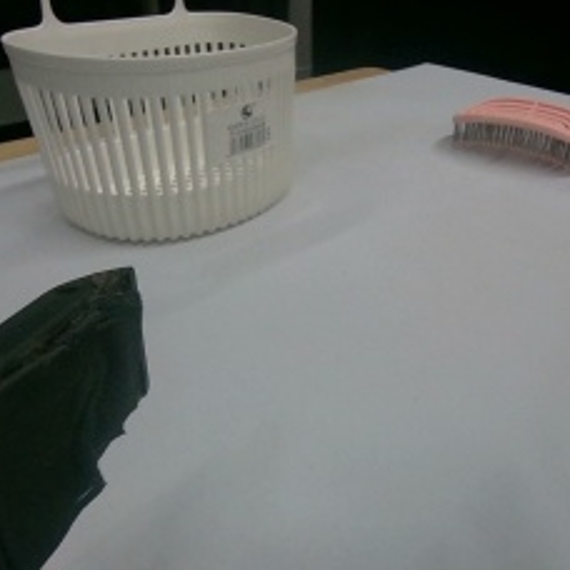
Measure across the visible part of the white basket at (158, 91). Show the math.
Real span ≈ 13.8 cm
Opposite edges: (26, 106), (291, 106)
Span in the image = 291 - 26 = 265 px
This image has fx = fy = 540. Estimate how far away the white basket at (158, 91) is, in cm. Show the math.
Depth = focal length * real span / span in the image = 540 * 13.8 / 265 = 28.1 cm
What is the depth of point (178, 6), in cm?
35.6
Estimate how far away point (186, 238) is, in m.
0.314
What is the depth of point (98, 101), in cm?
25.5
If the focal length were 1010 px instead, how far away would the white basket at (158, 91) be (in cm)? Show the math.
Depth = focal length * real span / span in the image = 1010 * 13.8 / 265 = 52.6 cm
